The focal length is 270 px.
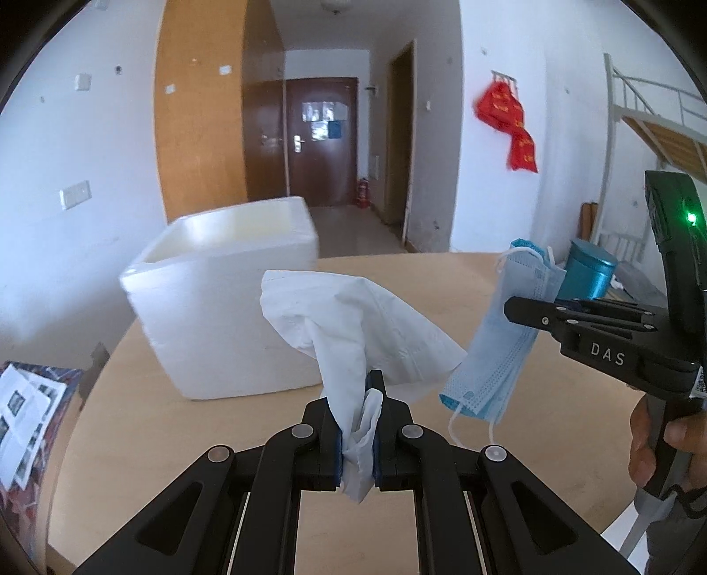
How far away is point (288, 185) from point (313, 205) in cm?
50.6

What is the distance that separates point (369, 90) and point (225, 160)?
2.866 m

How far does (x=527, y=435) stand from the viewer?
0.706ft

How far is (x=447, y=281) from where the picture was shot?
47.3cm

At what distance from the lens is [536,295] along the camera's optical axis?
0.501ft

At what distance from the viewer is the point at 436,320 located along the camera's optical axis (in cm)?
37.6

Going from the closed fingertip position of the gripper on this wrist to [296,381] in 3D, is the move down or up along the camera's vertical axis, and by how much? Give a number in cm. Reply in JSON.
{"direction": "down", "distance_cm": 4.1}

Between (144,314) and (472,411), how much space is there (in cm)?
26.2

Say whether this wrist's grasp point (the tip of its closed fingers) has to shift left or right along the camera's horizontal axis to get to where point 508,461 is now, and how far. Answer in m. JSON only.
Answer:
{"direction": "right", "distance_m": 0.042}

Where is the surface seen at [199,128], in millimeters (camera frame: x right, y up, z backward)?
(-896, 1032, -1114)

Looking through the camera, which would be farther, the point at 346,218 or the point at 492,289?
the point at 346,218

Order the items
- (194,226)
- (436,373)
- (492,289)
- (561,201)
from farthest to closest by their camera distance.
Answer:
(561,201) > (492,289) > (194,226) > (436,373)

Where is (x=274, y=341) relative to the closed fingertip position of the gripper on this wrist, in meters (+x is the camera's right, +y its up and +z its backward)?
(-0.071, 0.005, -0.102)

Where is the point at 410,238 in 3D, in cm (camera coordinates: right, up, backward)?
(50.4, 63.3, -238.1)

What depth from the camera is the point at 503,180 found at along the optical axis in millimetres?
1460

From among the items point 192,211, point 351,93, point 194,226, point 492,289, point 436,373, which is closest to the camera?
point 436,373

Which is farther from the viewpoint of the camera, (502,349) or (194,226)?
(194,226)

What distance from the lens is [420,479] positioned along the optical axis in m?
0.060

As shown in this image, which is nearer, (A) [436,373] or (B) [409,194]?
(A) [436,373]

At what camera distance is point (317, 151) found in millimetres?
3420

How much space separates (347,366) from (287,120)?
4.110 m

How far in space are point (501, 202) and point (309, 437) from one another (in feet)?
6.344

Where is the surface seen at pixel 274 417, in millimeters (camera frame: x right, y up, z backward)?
(-80, -108, -245)

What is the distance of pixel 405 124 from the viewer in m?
2.370

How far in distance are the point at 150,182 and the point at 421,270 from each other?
160.2 centimetres

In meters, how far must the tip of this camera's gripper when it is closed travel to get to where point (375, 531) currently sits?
0.139

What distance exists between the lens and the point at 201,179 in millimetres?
1301
